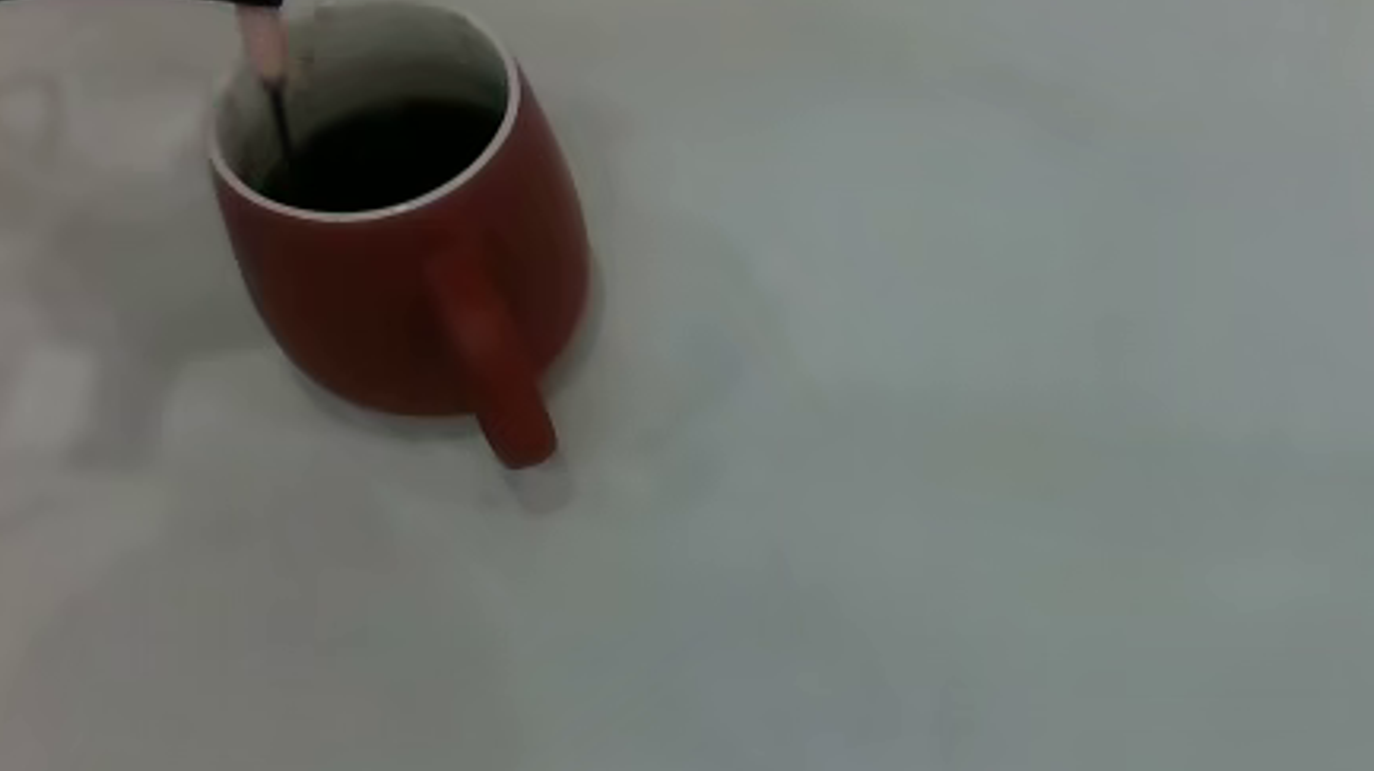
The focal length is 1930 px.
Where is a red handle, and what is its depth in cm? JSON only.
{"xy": [474, 318], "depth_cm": 52.5}
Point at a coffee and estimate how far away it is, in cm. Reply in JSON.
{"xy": [376, 160], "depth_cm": 58.0}
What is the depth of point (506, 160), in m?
0.52
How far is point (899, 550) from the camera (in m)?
0.55
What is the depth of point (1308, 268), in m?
0.60
